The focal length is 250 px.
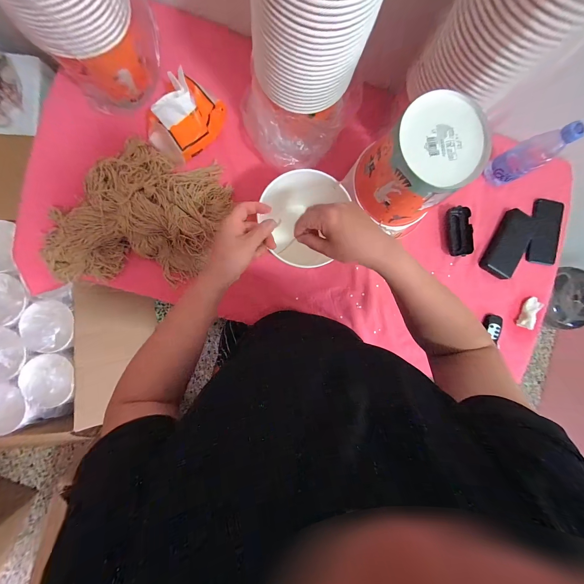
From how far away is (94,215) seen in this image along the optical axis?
0.420 meters

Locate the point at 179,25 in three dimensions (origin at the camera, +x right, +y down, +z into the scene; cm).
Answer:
(-24.6, -58.5, 54.4)

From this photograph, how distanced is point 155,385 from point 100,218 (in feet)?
1.025

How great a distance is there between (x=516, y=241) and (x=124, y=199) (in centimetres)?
83.2

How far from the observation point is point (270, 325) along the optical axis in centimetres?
51.1

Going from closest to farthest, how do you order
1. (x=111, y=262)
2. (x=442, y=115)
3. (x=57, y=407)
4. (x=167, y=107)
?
(x=442, y=115) → (x=167, y=107) → (x=111, y=262) → (x=57, y=407)

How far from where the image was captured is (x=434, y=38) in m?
0.356

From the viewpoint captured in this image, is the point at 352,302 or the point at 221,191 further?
the point at 352,302

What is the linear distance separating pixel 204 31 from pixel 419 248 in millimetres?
694

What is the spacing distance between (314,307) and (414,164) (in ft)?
1.066

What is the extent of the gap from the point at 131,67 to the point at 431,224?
658 mm

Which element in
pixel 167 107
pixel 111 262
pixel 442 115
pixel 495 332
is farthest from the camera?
pixel 495 332

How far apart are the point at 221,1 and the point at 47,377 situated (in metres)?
1.106

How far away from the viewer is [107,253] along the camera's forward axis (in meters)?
0.480

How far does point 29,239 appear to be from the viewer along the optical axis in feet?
1.644

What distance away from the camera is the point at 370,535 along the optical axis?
34.7cm

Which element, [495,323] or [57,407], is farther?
[57,407]

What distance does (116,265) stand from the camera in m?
0.493

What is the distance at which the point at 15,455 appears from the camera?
1084 millimetres

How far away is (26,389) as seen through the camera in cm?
75.1

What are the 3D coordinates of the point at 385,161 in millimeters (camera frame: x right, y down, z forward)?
(136, -190, 362)

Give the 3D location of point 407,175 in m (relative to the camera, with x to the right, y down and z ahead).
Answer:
(0.156, -0.158, 0.336)

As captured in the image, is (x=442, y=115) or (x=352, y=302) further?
(x=352, y=302)
